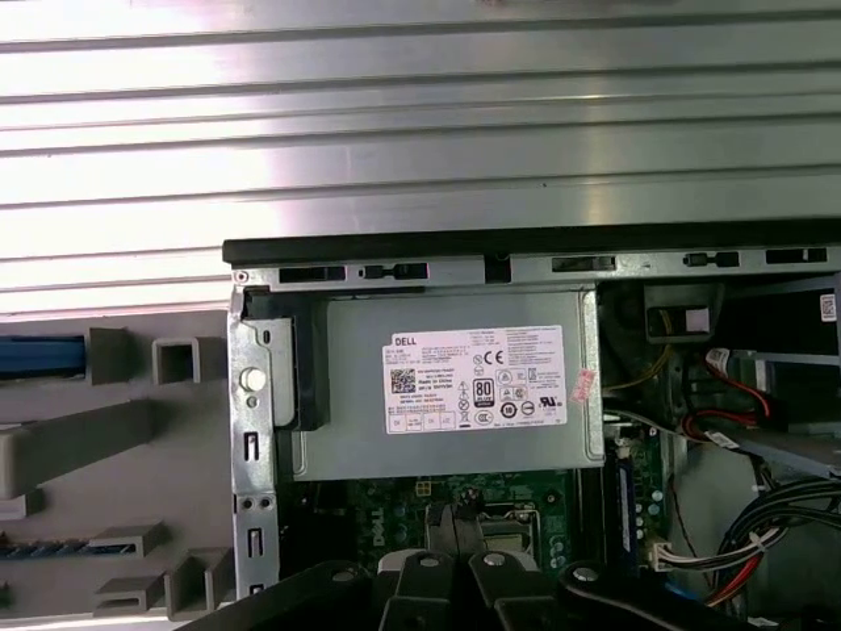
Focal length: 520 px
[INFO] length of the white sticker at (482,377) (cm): 7.7
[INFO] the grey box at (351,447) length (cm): 11.4
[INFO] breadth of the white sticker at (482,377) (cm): 4.2
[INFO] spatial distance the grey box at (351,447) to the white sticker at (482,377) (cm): 6.3
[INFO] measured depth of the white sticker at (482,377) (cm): 22.1
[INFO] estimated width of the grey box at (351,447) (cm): 7.6
